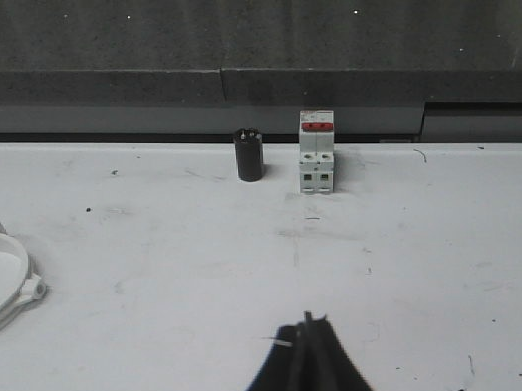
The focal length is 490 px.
Q1. To grasp the dark cylinder at column 248, row 148, what opening width is needed?
A1. From the image, the width of the dark cylinder at column 248, row 148 is estimated at 1.1 inches.

Q2. What's the overall length of the dark cylinder at column 248, row 148?
A2. In real life, the dark cylinder at column 248, row 148 is about 2.2 inches long.

